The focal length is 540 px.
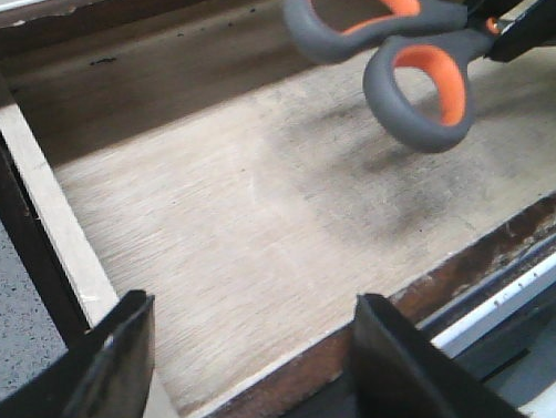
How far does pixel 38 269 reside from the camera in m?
0.261

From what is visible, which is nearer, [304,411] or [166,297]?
[304,411]

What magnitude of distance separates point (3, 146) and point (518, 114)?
25.4cm

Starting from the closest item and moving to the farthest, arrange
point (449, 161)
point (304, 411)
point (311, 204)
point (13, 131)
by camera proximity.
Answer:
1. point (304, 411)
2. point (13, 131)
3. point (311, 204)
4. point (449, 161)

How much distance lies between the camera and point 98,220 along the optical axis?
9.44 inches

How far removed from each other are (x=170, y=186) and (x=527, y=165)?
0.577 feet

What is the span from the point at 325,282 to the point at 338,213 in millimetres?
36

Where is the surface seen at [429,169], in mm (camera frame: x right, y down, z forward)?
(74, -20, 270)

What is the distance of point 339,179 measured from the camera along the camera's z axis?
262 mm

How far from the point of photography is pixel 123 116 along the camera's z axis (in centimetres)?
28.0

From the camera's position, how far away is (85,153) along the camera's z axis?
263 millimetres

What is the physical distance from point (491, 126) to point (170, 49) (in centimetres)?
18.5

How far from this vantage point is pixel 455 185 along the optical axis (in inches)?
10.43

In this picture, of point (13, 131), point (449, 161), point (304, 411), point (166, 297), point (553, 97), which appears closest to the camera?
point (304, 411)

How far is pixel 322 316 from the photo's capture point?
0.220 meters

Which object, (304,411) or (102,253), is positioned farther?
(102,253)

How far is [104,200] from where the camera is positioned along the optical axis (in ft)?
0.810

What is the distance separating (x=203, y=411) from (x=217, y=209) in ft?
0.423

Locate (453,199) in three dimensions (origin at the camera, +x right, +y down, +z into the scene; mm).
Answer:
(82, -5, 260)

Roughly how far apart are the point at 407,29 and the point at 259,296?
11.9cm

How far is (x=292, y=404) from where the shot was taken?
0.418 ft

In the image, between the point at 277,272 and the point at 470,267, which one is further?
the point at 277,272

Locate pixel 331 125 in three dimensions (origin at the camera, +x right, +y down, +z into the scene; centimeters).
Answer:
(2.8, -4.4, 28.5)
